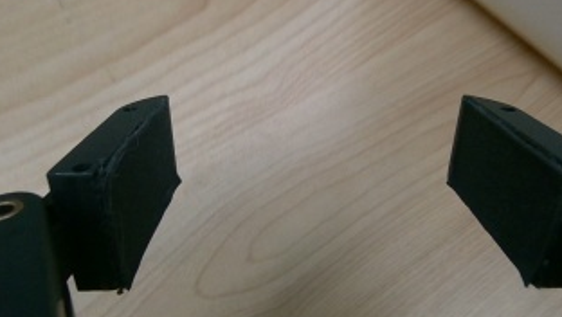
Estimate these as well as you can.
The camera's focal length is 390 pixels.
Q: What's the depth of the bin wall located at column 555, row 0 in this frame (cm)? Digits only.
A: 15.1
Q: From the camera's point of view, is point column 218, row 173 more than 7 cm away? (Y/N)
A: Y.
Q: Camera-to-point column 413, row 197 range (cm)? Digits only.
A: 16.0
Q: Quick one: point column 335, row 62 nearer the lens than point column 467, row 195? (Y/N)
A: N.
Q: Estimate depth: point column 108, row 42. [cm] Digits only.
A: 19.2
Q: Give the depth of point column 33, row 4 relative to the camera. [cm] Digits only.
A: 20.2
